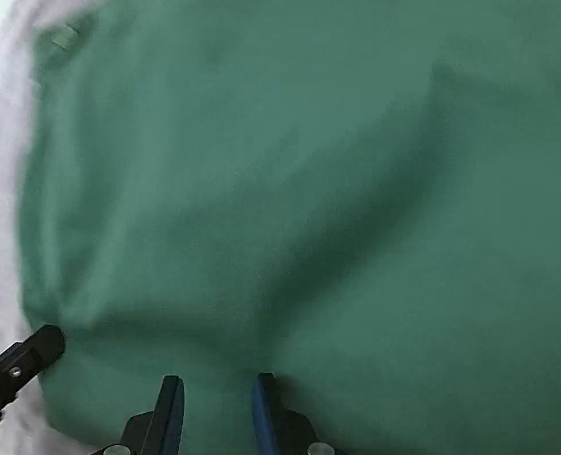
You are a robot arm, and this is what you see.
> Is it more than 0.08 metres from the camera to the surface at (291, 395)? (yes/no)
yes
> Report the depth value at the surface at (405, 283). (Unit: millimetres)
Approximately 101 millimetres.
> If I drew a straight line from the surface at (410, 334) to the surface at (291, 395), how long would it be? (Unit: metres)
Just about 0.043 metres.
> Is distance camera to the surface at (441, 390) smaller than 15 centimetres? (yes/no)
yes
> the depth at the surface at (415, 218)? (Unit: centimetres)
Approximately 10.3 centimetres.
